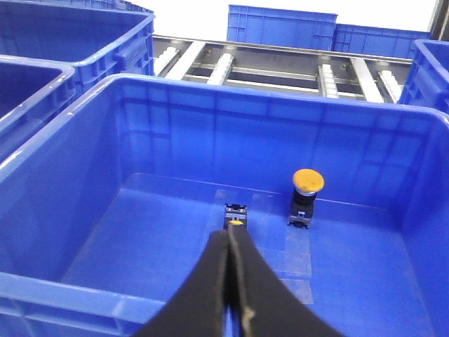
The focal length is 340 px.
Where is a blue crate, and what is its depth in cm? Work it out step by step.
Pixel: (251, 24)
Edge pixels: (228, 22), (333, 32)
Size in the image = sqrt((333 - 228)**2 + (32 - 22)**2) = 105 px
True size ~ 34.4 cm
Depth = focal length * true size / size in the image = 340 * 34.4 / 105 = 111.4 cm
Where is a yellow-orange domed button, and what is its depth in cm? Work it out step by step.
Pixel: (307, 179)
Edge pixels: (292, 180), (323, 180)
Size in the image = 323 - 292 = 31 px
True size ~ 3.7 cm
Depth = focal length * true size / size in the image = 340 * 3.7 / 31 = 40.6 cm
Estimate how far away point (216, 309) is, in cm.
7.1
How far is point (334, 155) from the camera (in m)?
0.451
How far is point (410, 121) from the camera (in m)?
0.407
